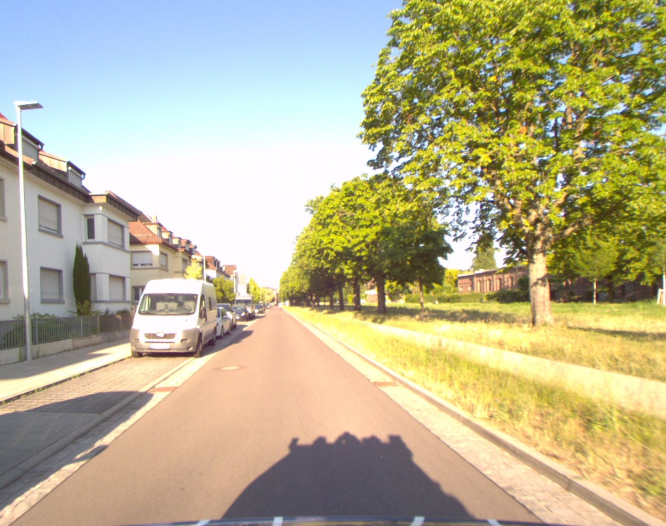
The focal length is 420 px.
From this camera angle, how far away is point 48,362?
1093cm

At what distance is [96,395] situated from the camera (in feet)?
23.8

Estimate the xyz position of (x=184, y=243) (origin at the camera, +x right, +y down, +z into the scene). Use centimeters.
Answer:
(-1836, -233, 4910)

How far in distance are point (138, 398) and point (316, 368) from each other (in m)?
5.03

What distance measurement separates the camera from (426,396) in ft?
24.5

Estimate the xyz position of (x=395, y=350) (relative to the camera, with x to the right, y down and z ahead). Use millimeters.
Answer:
(1873, 2804, 13386)

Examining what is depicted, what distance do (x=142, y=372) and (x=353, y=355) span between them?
6.52 metres

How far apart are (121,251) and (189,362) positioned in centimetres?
1430

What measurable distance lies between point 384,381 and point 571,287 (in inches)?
2334

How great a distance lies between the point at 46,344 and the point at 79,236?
8.89 meters

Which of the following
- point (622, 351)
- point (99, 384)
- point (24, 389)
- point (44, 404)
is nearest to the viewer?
point (44, 404)

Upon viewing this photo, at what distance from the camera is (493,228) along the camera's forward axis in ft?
60.8

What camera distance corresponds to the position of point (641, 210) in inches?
388

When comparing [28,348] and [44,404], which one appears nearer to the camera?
[44,404]

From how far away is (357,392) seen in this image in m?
8.25

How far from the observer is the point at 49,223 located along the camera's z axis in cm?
1752

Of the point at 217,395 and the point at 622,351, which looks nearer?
the point at 217,395

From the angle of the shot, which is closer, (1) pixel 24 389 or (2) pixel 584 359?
(1) pixel 24 389

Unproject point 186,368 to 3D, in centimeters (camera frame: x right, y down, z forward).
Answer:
(-405, 287, 1070)

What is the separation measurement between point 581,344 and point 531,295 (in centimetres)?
244

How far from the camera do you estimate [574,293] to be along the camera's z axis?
64154 mm

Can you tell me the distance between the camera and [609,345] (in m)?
11.8

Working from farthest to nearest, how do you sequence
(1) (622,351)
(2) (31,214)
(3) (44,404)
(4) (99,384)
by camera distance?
(2) (31,214)
(1) (622,351)
(4) (99,384)
(3) (44,404)
